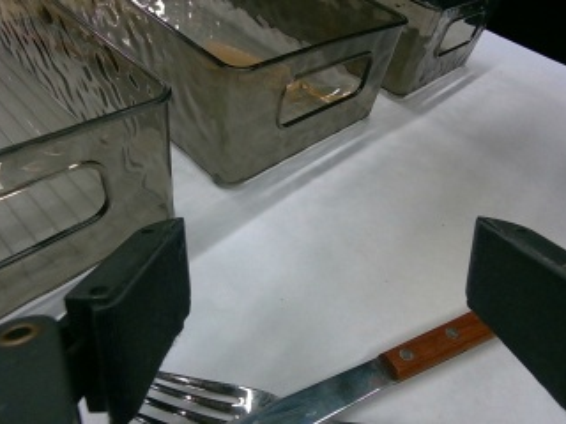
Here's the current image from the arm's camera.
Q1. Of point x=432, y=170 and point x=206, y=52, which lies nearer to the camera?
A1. point x=206, y=52

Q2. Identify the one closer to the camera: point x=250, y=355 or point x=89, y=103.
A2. point x=250, y=355

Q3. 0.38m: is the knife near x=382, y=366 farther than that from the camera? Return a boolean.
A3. false

